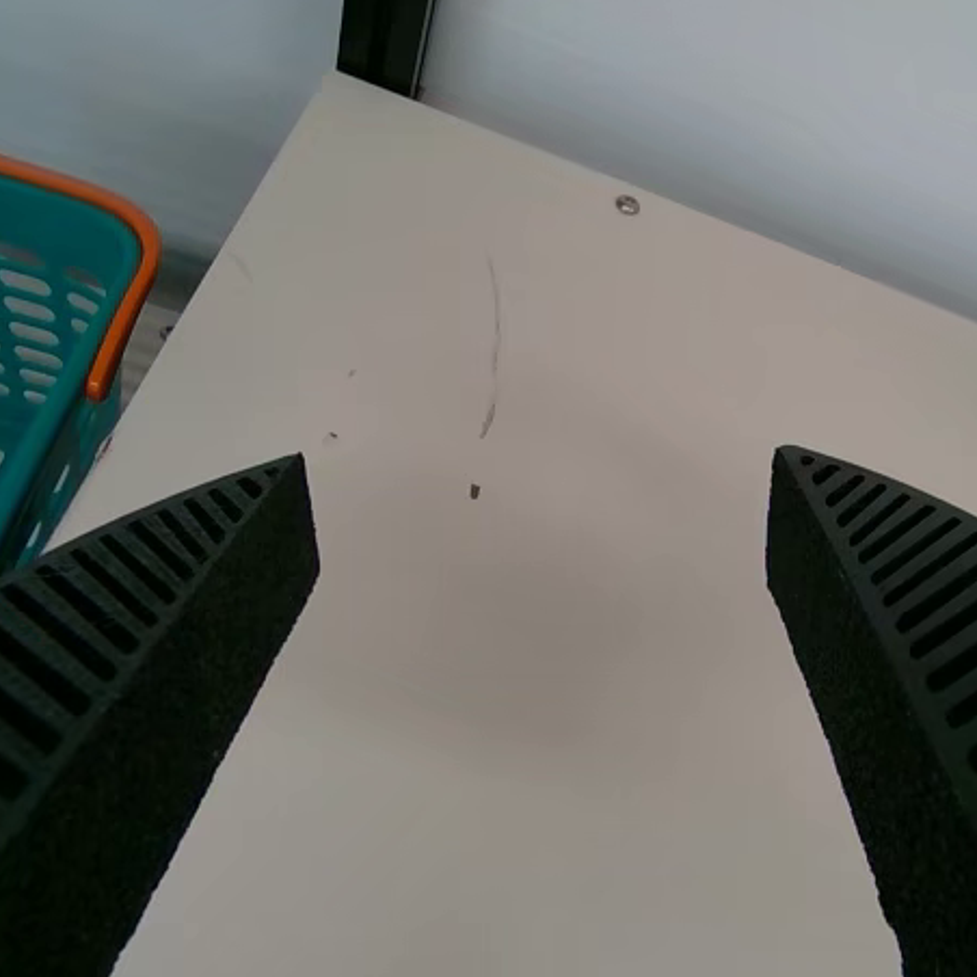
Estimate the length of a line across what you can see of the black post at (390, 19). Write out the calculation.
Actual span ≈ 4.1 cm
Opposite edges: (343, 11), (428, 27)
Span in the image = √((428 - 343)² + (27 - 11)²) = 86 px
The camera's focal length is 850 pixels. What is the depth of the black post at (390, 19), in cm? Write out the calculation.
Distance from the camera = focal length · actual span / span in the image = 850 · 4.1 / 86 = 40.5 cm
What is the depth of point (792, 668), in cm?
34.4
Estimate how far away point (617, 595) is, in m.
0.332
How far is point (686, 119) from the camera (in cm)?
48.4
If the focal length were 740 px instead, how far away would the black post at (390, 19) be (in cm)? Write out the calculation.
Distance from the camera = focal length · actual span / span in the image = 740 · 4.1 / 86 = 35.3 cm
